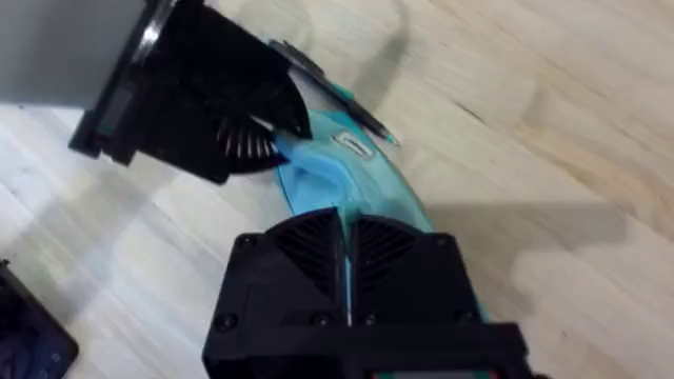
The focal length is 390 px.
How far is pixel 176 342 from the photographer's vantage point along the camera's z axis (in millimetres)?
341

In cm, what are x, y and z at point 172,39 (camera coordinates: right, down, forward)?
(-7.8, -6.7, 17.8)

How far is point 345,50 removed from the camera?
33.3 centimetres

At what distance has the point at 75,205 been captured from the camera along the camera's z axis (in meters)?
0.375

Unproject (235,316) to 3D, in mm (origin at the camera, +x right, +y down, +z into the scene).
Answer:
(-32, 40, 117)

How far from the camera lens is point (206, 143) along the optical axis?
0.702ft

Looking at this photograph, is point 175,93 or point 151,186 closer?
point 175,93

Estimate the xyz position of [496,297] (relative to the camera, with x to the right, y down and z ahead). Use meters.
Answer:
(0.117, 0.086, 0.291)

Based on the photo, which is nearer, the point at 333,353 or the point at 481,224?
the point at 333,353

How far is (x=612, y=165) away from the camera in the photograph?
0.929 ft

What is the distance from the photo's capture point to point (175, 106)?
196 mm

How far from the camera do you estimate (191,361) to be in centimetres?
33.6

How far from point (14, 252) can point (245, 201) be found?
0.254 m

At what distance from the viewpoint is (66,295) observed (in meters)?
0.368

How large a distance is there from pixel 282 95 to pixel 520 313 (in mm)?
232

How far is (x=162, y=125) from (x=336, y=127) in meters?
0.127

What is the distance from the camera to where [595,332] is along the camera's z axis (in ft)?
0.904

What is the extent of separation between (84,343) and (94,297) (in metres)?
0.044

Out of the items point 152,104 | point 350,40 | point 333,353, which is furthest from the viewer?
point 350,40

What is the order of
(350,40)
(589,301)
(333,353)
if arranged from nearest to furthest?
(333,353), (589,301), (350,40)

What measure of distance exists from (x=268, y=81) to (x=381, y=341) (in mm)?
165

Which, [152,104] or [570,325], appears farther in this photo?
[570,325]

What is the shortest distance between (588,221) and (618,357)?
0.097 metres
